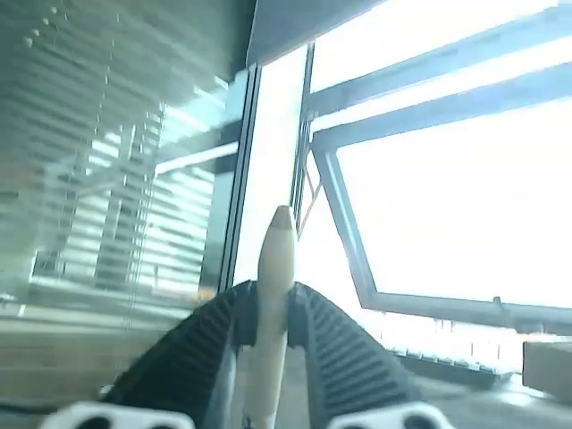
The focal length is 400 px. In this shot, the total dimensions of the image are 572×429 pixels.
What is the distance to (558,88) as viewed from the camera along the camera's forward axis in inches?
23.33

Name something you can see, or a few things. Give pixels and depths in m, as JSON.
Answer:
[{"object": "pen", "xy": [275, 269], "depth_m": 0.126}]

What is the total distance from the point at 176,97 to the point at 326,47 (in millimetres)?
329

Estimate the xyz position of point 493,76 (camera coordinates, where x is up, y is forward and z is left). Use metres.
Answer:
(0.222, 0.652, -0.317)

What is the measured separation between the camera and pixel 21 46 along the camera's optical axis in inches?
24.15

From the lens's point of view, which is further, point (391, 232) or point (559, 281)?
point (391, 232)

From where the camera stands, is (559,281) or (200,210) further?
(200,210)

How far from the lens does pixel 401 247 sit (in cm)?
86.2

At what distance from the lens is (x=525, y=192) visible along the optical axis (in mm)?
678

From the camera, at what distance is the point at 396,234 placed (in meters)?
0.865

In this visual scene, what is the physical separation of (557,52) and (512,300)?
41.4cm

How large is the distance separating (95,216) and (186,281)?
207 mm

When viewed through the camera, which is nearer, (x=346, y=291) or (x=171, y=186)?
(x=171, y=186)

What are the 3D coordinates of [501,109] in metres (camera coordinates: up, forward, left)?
(0.171, 0.660, -0.333)

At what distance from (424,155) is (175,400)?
767mm

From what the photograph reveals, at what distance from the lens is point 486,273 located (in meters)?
0.751

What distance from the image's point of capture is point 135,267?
2.388 feet

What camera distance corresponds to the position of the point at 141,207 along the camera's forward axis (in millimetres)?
737
